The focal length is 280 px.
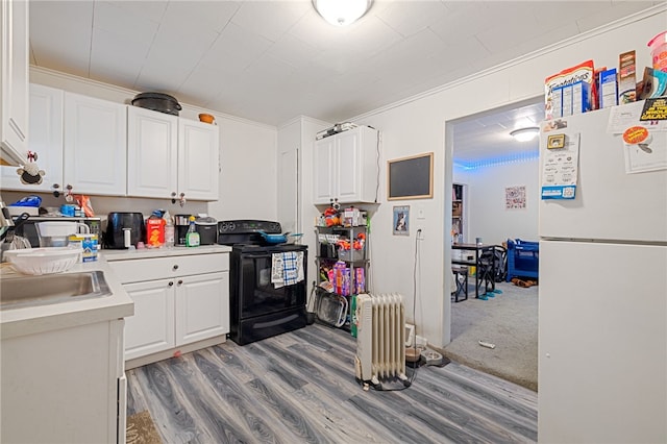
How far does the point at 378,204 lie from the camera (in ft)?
10.5

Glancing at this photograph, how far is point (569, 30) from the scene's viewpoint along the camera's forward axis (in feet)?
6.05

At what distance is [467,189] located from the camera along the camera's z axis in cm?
687

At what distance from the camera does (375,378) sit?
2.07 meters

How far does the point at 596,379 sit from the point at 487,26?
6.56 ft

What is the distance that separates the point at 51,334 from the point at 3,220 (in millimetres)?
1156

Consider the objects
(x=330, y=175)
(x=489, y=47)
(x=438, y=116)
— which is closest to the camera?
(x=489, y=47)

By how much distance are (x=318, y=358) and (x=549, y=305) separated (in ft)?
5.97

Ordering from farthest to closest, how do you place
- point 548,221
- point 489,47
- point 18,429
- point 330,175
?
point 330,175, point 489,47, point 548,221, point 18,429

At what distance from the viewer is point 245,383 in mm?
2078

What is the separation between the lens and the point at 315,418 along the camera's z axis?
5.62 feet

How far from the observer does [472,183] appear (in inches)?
270

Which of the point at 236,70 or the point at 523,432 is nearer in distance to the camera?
the point at 523,432

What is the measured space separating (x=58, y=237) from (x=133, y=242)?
749 millimetres

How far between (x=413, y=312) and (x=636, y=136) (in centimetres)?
220

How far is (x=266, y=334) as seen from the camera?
2.84 meters

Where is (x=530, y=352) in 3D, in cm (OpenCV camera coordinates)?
(179, 118, 256)

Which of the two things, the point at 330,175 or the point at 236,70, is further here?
the point at 330,175

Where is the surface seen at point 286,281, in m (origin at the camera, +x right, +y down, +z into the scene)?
(-0.50, 0.63, 2.98)

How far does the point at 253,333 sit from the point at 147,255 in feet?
3.90

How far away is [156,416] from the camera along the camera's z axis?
5.64 ft

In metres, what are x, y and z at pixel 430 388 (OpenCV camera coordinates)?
(0.70, 1.20, 2.04)

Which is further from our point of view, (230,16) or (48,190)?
(48,190)
